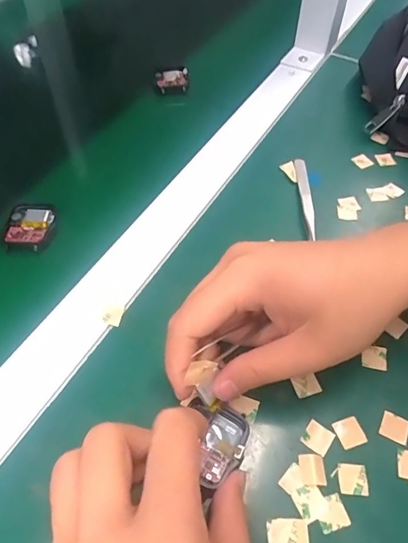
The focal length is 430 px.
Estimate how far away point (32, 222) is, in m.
0.326
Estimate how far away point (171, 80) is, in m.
0.456
